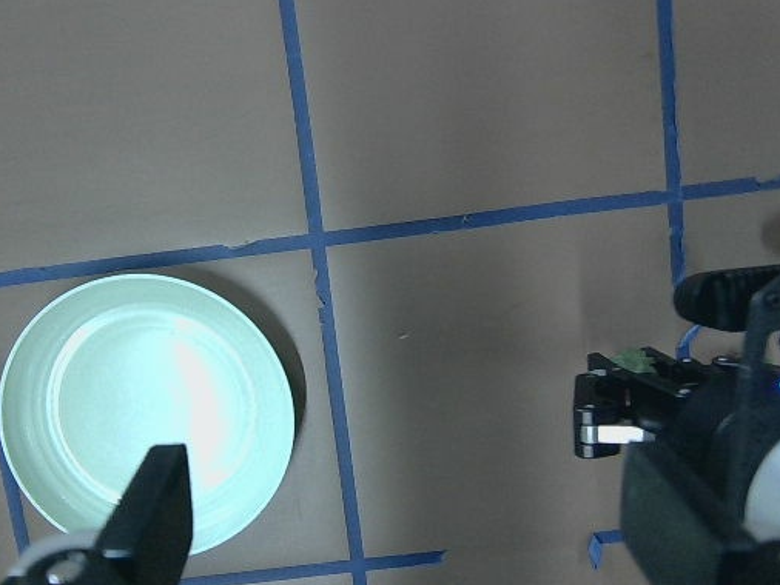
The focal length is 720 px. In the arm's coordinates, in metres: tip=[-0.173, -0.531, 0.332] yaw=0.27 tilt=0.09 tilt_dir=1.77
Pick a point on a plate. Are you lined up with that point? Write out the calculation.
Plate: at (136, 362)
Spot straight below the gripper: (379, 285)
Error right in the image ≈ -0.166 m
Error up in the image ≈ -0.049 m
Image right, in the arm's axes = (cos(yaw), sin(yaw)) = (cos(0.27), sin(0.27)) = (0.964, 0.267)
Image up, in the arm's axes = (-sin(yaw), cos(yaw)) = (-0.267, 0.964)
Move = error right × image right + error up × image up = -0.166 × (0.964, 0.267) + (-0.049) × (-0.267, 0.964) = (-0.147, -0.092) m
New position = tip + move = (-0.173, -0.531) + (-0.147, -0.092) = (-0.320, -0.623) m
Length of the move = √((-0.147)² + (-0.092)²) = 0.173 m
Lined up (within 0.02 m)? 0.173 ≥ 0.02, so no
